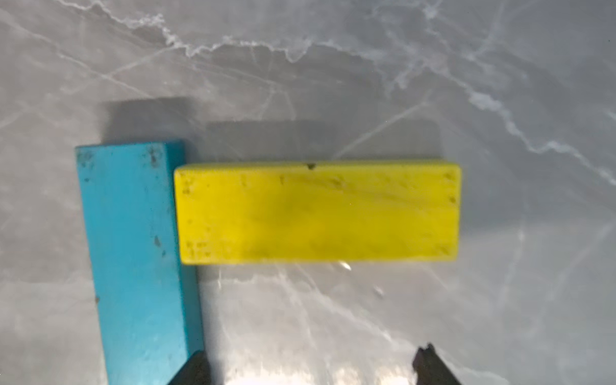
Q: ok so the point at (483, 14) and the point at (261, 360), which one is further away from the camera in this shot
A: the point at (261, 360)
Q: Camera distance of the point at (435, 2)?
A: 0.111 metres from the camera.
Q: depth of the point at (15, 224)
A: It's about 0.130 metres away.
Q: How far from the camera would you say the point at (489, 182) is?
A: It's roughly 0.121 metres from the lens.
